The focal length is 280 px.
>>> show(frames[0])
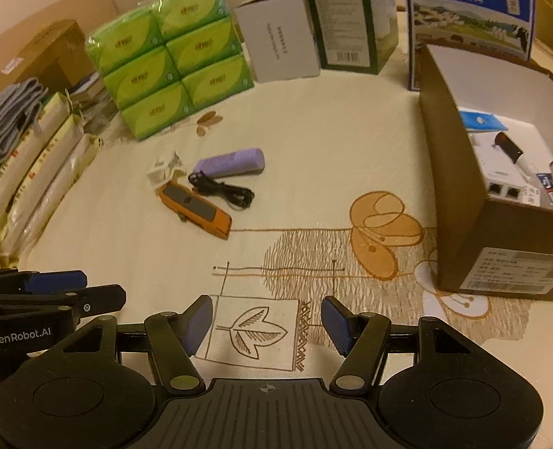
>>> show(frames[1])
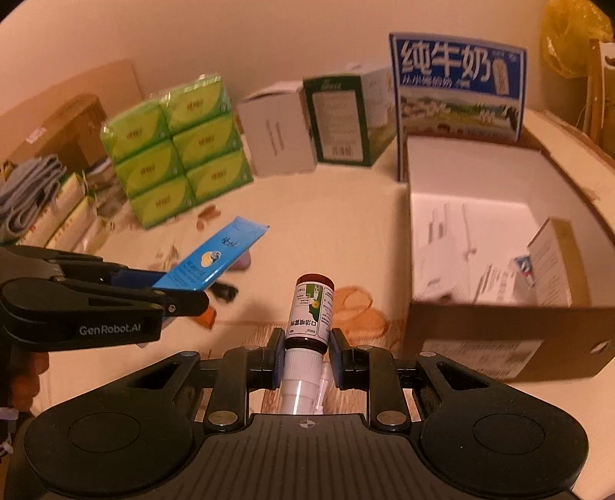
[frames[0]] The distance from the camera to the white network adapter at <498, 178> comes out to 0.197 metres.
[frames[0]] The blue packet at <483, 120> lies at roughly 0.333 metres from the camera.
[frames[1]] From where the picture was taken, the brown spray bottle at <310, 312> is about 0.139 metres away.
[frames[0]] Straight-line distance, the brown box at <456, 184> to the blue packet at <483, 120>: 0.256 metres.
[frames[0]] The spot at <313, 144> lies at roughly 0.377 metres from the camera.
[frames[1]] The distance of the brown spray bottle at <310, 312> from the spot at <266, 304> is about 0.216 metres.
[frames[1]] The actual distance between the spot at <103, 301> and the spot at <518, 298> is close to 0.359 metres.
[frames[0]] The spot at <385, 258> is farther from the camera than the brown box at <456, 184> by 0.050 metres.
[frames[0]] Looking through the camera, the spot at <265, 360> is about 0.214 metres away.
